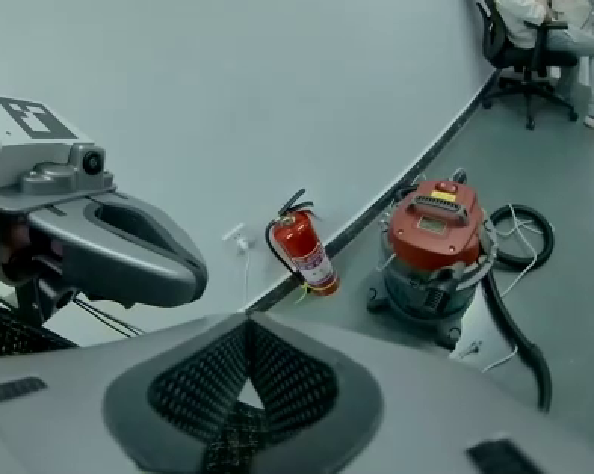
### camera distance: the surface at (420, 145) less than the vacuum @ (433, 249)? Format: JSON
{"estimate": false}

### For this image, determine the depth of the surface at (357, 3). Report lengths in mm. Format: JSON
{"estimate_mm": 536}

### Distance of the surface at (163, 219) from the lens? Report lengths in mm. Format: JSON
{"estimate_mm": 144}

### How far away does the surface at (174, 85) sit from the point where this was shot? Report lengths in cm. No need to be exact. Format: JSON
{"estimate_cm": 41}

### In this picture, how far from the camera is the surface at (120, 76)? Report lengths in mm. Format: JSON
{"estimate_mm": 334}

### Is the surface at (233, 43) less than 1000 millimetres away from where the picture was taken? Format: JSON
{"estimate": true}

